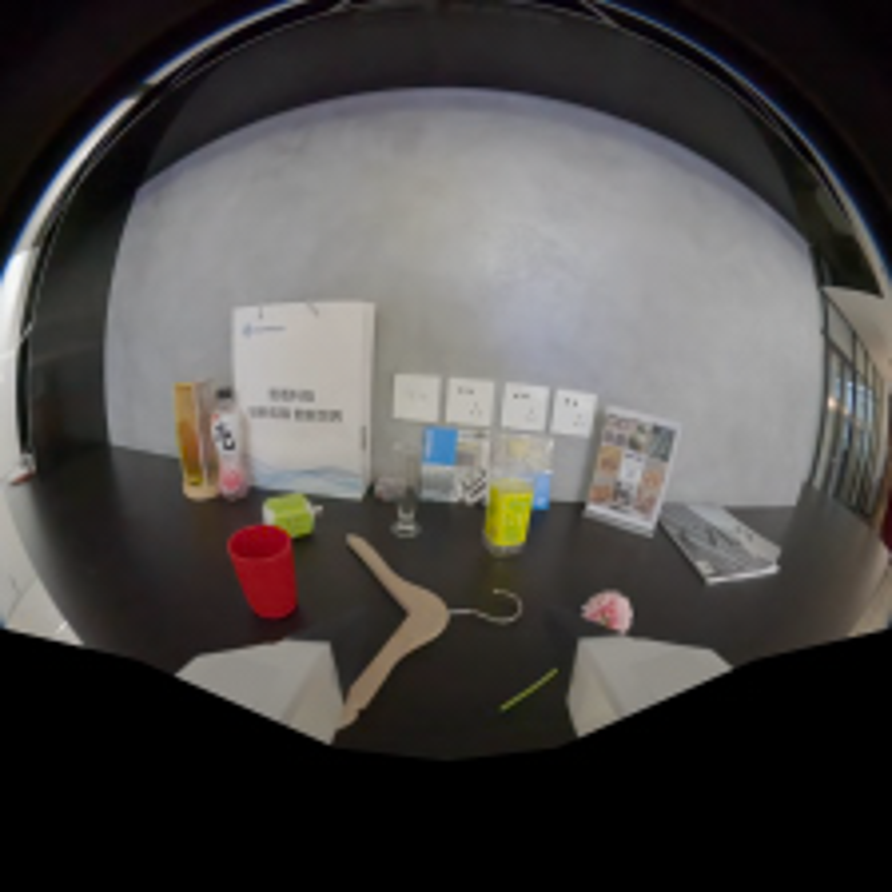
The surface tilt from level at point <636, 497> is 85°.
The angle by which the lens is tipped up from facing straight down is 73°.
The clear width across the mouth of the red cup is 6.6 cm.
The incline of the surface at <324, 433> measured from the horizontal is 86°.
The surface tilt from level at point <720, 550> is 0°.
